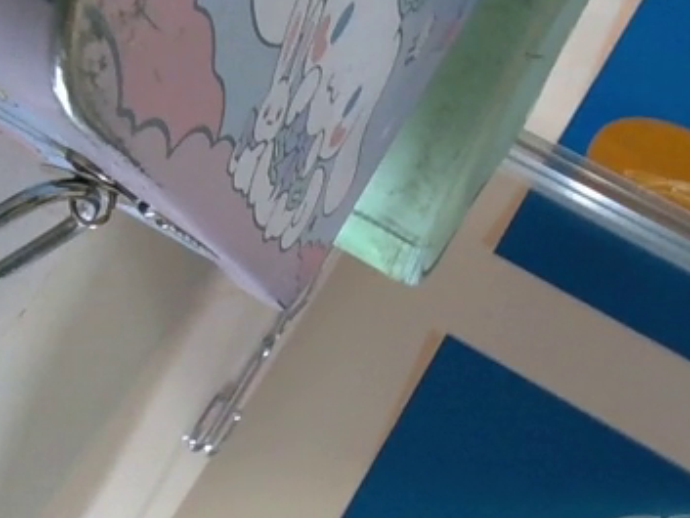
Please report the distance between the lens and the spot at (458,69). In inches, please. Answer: 15.3 in
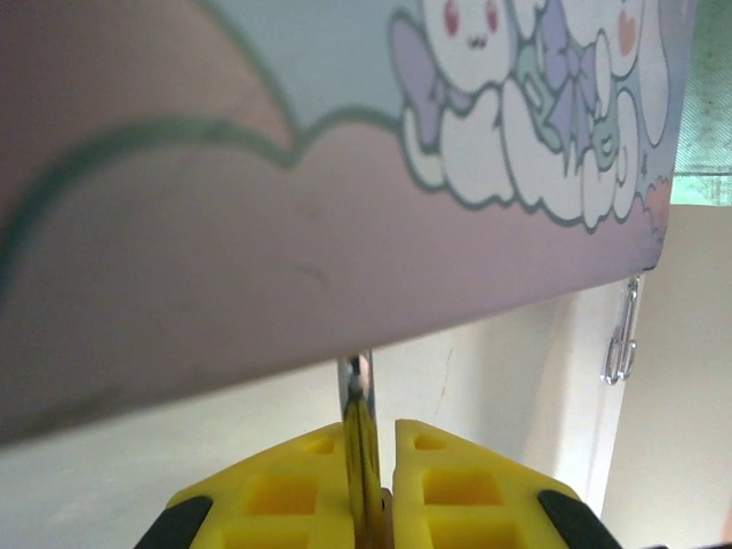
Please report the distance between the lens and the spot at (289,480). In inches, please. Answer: 2.8 in
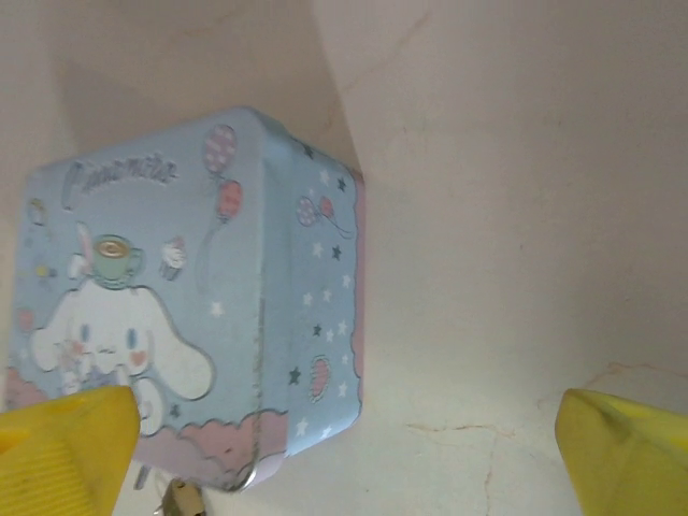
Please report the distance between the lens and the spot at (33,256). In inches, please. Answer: 8.4 in
